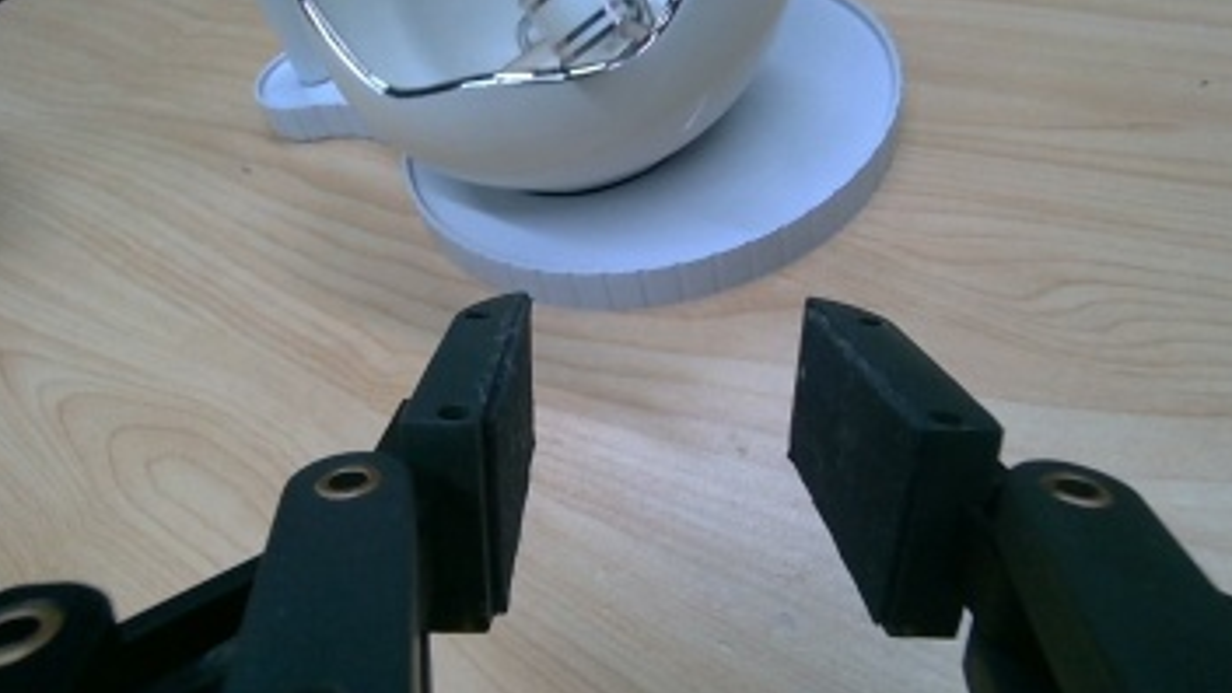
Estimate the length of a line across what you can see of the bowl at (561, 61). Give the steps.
Real span ~ 11.1 cm
Opposite edges: (323, 52), (761, 52)
Span in pixels = 761 - 323 = 438 px
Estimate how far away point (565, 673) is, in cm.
16.0
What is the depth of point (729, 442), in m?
0.185
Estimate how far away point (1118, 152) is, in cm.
21.8
